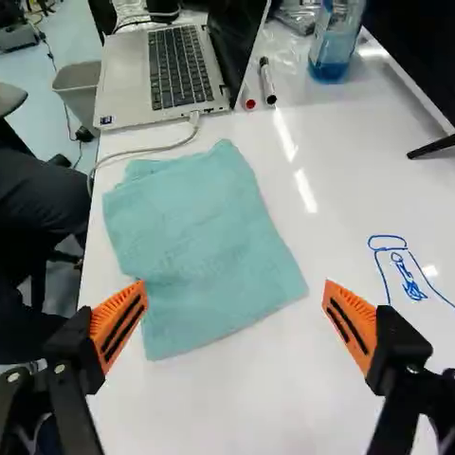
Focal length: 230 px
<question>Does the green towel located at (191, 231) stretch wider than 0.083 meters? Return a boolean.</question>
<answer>True</answer>
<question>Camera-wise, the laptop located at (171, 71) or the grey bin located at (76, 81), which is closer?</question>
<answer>The laptop.</answer>
